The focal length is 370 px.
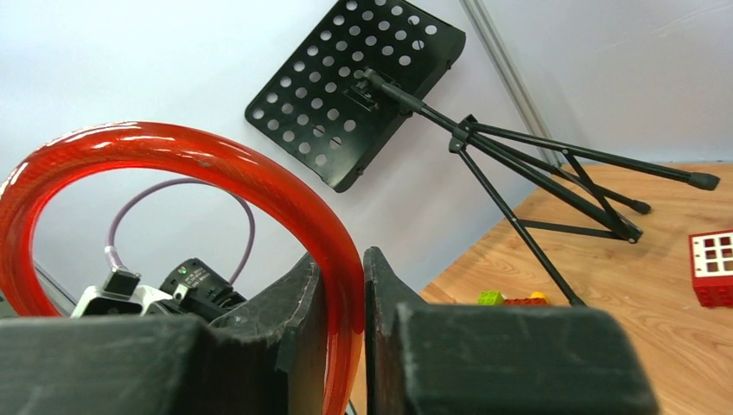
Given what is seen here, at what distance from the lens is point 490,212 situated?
2.968 ft

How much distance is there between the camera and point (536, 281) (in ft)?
2.031

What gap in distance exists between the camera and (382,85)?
66.3 cm

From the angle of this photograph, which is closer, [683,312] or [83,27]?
[683,312]

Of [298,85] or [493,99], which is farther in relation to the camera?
[493,99]

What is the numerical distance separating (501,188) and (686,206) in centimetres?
37.8

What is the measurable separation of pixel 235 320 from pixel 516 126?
95.8 cm

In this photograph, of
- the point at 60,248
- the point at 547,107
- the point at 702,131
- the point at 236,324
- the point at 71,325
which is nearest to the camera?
the point at 71,325

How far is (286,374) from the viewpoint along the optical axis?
6.1 cm

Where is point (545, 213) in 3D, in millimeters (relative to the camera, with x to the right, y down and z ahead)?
(381, 16, 769)

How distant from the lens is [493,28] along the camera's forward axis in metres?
0.838

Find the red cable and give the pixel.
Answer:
(259, 181)

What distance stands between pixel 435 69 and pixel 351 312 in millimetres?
680

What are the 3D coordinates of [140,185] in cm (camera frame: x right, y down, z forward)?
(-41.8, -3.7, 69.3)

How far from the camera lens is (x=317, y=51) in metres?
0.752

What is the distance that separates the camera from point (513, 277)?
0.660 m

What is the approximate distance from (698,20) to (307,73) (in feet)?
2.064

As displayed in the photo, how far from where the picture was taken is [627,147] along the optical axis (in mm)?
750
